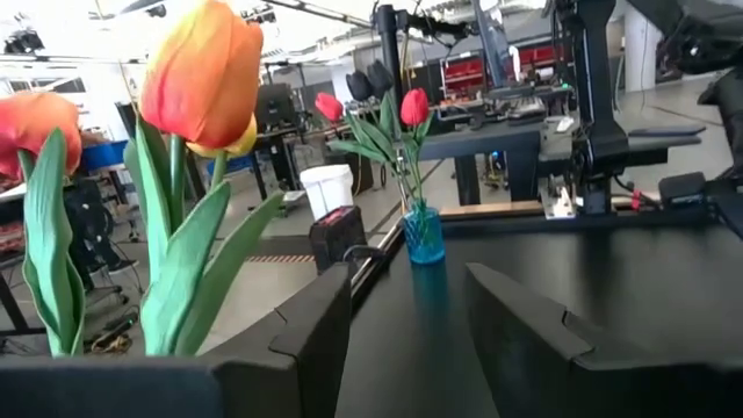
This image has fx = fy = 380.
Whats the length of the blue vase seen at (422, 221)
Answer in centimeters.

It comes to about 9.9 centimeters.

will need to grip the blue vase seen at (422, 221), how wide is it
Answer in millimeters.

63 millimeters or so.

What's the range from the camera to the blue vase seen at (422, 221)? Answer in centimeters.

It's 62.1 centimeters away.

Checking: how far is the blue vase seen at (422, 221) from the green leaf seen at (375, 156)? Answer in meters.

About 0.131 meters.

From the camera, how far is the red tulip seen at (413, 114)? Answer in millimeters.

It's roughly 469 millimeters from the lens.

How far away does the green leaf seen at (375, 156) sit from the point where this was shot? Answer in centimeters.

About 60.2 centimeters from the camera.

